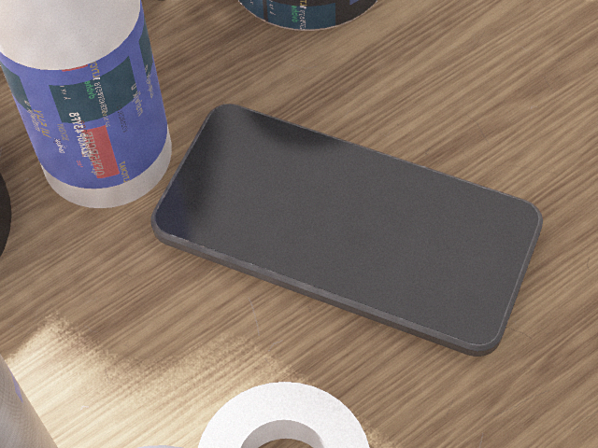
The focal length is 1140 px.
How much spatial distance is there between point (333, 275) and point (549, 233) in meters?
0.090

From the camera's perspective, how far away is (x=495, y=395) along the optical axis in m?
0.419

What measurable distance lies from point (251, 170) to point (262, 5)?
82mm

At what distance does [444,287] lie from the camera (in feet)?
1.419

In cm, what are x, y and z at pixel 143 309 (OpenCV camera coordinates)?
(-6.0, 3.3, 44.0)

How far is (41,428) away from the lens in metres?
0.353

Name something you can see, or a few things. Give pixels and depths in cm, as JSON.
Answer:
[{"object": "phone", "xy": [351, 227], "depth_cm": 44.7}]

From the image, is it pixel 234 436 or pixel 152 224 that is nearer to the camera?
pixel 234 436

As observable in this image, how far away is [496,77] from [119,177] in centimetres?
16.9

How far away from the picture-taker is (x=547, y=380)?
42.1 cm

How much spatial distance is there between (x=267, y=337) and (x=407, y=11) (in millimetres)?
171

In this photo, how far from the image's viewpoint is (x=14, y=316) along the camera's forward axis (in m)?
0.440

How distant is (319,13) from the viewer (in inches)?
19.45

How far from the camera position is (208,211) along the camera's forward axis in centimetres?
45.2

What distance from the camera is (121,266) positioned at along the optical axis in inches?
17.73

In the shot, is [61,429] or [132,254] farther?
[132,254]

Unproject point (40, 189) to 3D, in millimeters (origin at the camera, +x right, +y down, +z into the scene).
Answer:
(-106, -14, 470)

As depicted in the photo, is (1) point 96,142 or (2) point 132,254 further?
(2) point 132,254
